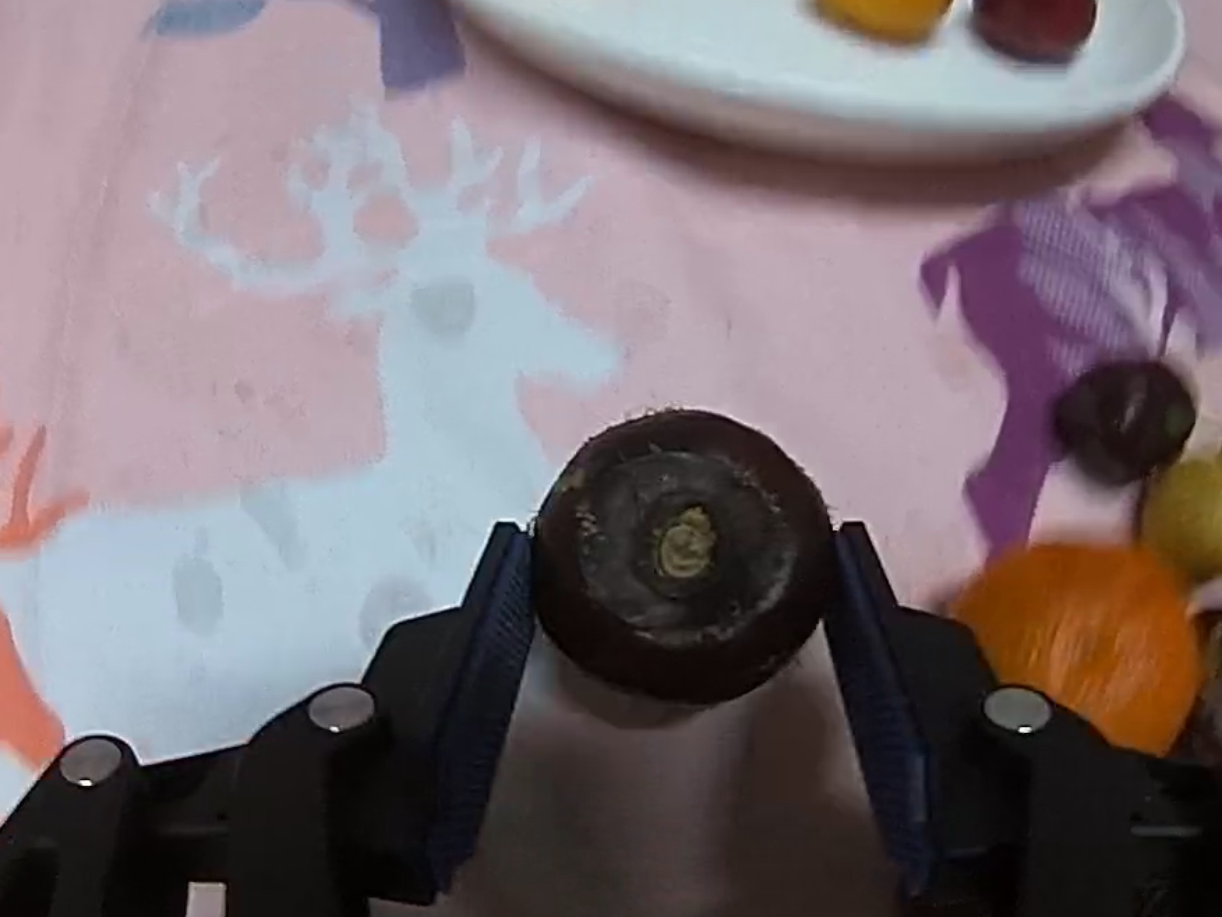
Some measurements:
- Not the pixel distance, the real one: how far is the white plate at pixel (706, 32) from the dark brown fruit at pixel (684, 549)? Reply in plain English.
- The vector from the white plate at pixel (706, 32) to the dark brown fruit at pixel (684, 549) has a length of 16.5 centimetres.
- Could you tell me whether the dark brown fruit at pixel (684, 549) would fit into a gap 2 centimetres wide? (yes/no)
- no
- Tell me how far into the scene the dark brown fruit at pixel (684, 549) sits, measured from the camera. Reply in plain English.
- The camera is separated from the dark brown fruit at pixel (684, 549) by 11.1 centimetres.
